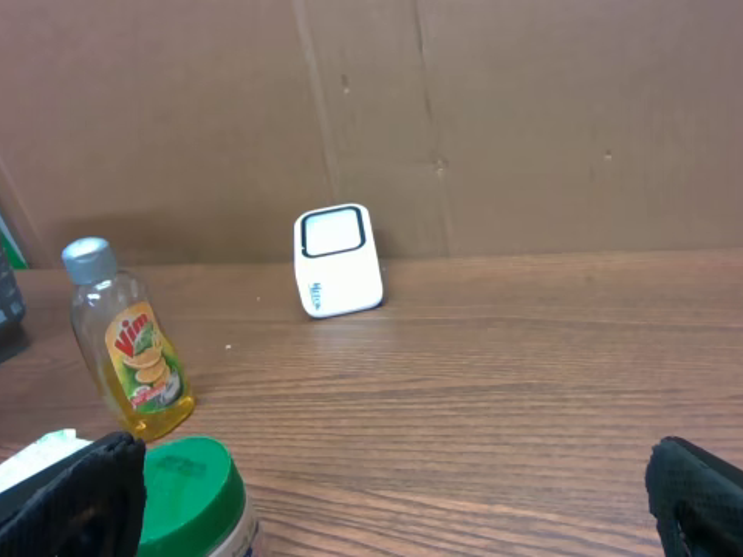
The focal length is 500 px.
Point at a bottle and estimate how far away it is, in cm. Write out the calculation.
Pixel: (129, 353)
Edge pixels: (76, 240), (165, 433)
Size in the image = √((165 − 76)² + (433 − 240)²) = 213 px
Actual size ≈ 16.5 cm
Depth = focal length × actual size ÷ size in the image = 500 × 16.5 ÷ 213 = 38.7 cm
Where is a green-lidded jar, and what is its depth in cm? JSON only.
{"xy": [202, 523], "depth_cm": 22.6}
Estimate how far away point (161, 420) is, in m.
0.404
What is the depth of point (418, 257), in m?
0.670
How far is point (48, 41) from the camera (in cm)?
70.4
